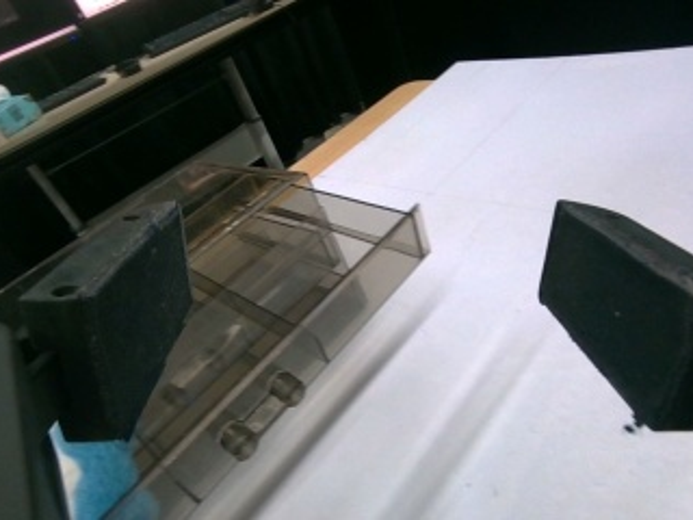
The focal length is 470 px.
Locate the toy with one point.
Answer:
(87, 482)

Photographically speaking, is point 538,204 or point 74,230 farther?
point 74,230

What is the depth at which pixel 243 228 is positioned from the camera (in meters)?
0.256

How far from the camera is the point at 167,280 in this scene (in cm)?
9.3

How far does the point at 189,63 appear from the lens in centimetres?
114.4

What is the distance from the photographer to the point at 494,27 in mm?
1221

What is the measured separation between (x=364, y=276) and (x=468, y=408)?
0.093m

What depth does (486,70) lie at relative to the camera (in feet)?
1.914

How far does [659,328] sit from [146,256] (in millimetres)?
87

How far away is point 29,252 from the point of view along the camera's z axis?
1423mm

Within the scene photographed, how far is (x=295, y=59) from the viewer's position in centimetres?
209.4

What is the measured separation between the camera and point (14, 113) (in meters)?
1.050

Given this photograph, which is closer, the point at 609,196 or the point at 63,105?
the point at 609,196

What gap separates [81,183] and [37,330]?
5.314 ft

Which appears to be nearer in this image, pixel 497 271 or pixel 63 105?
pixel 497 271

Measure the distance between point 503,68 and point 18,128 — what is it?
1066 millimetres

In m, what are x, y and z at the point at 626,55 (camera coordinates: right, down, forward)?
(0.294, -0.215, 0.492)

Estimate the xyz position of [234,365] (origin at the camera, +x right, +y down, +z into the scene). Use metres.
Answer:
(-0.058, 0.055, 0.246)
